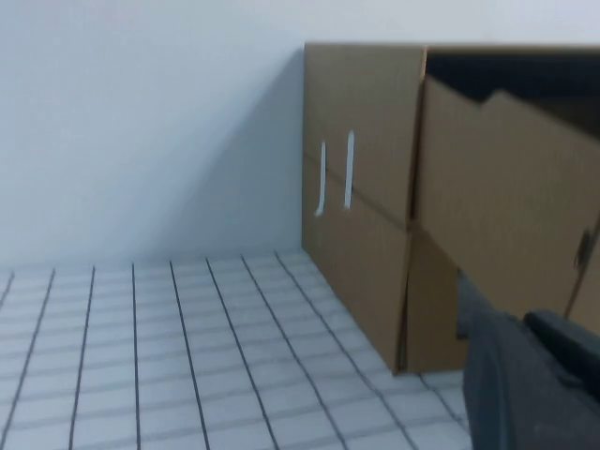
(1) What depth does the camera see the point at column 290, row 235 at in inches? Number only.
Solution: 30.0
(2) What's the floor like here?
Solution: It's a white, tile-like floor with dark grid lines.
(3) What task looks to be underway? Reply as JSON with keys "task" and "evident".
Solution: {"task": null, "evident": false}
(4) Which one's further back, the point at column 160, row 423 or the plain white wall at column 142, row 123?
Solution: plain white wall at column 142, row 123
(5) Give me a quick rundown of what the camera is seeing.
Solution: A brown, box-like structure with panels and two light vertical handle-like strips stands on the right, against a plain pale wall. The floor is white with a dark line grid, and a dark, blurry object pokes in at the lower right. The image is soft and has a bluish tint.
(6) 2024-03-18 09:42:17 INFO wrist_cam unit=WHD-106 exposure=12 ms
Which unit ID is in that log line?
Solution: The unit ID is WHD-106.
